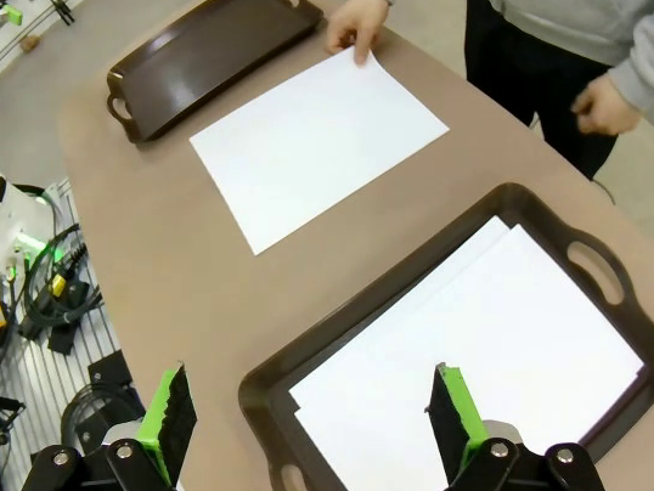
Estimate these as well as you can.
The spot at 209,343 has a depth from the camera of 50.3 cm.
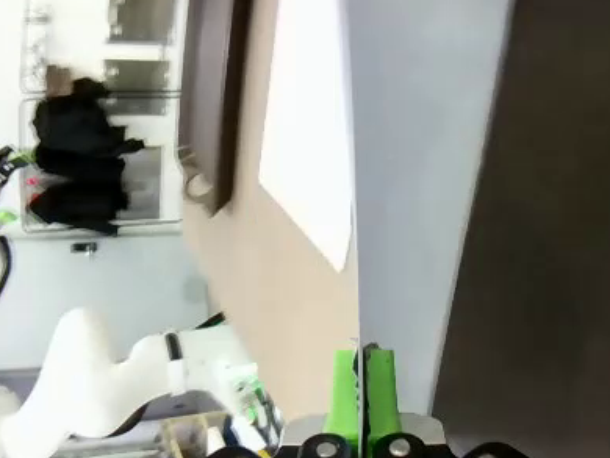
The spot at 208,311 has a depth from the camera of 511.3 cm.
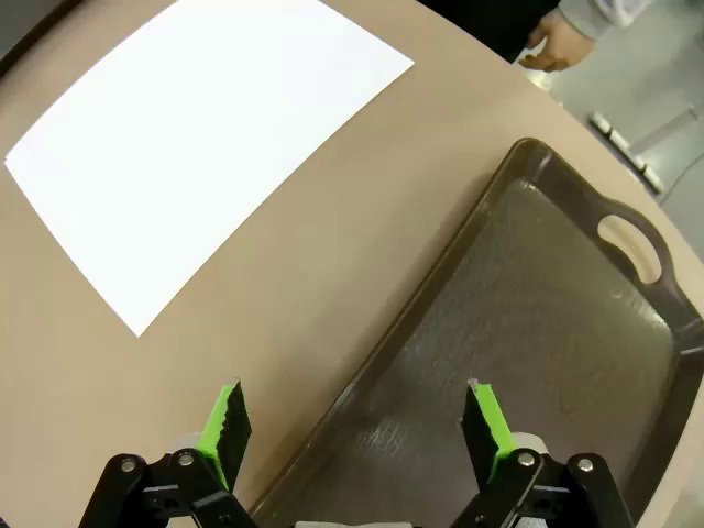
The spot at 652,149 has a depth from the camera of 143.7 cm.
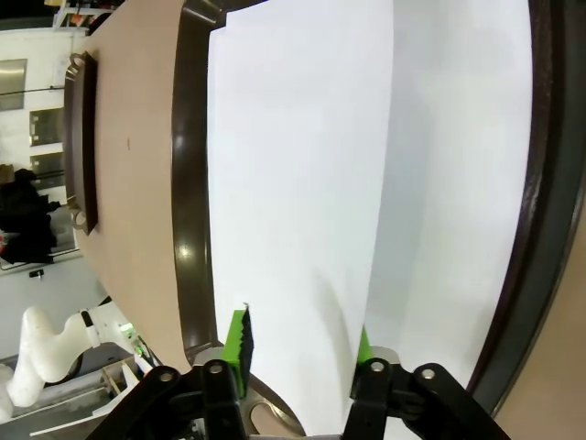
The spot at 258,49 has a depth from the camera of 21.1 cm.
